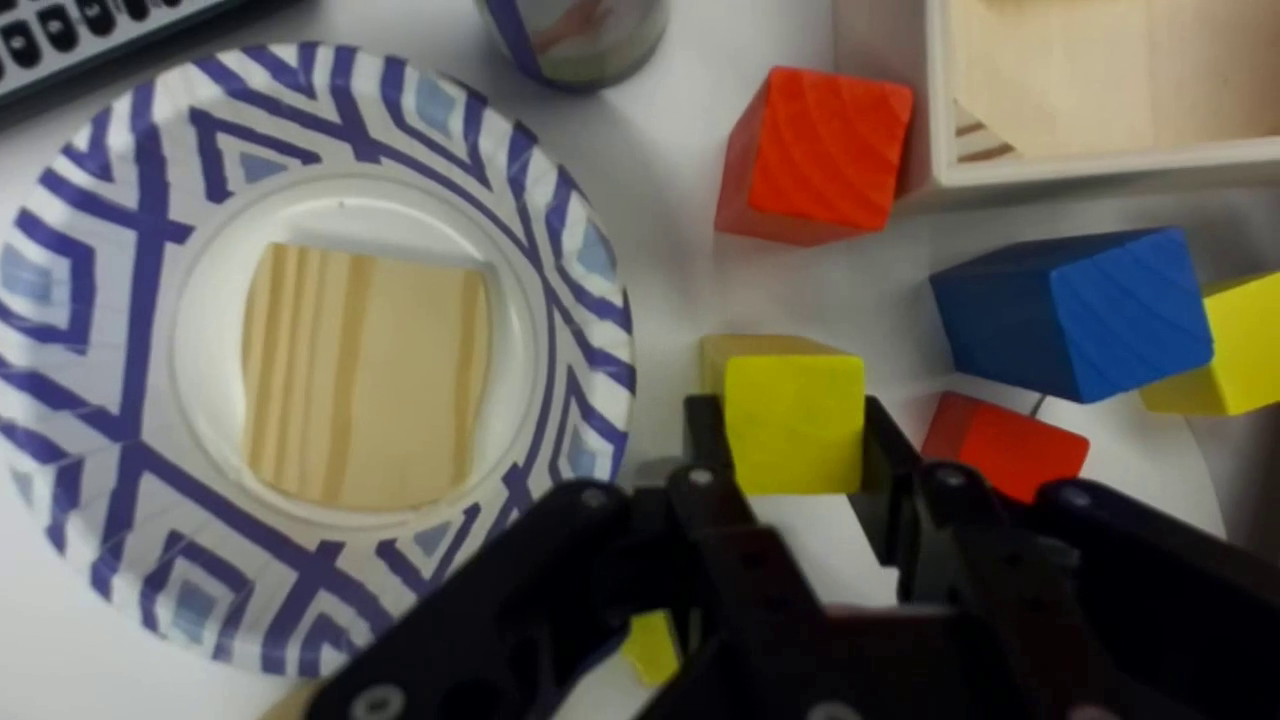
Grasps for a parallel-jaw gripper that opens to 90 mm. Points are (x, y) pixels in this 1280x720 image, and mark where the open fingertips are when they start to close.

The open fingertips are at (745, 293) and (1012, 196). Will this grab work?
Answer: No

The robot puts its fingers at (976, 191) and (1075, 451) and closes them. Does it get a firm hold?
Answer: No

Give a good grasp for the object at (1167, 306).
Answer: [[949, 251], [1115, 407]]

